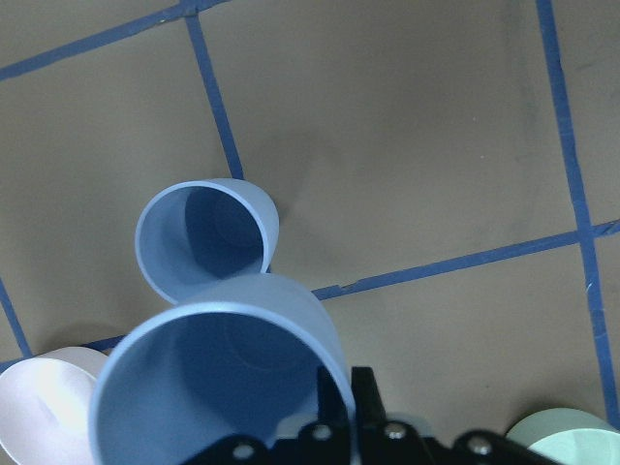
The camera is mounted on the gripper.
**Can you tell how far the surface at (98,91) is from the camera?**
13.8 inches.

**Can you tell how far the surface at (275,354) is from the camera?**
9.2 inches.

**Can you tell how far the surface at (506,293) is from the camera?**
13.8 inches.

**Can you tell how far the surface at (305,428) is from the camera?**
4.5 inches.

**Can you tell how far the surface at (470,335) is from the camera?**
14.2 inches.

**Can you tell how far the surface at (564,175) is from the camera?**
12.9 inches.

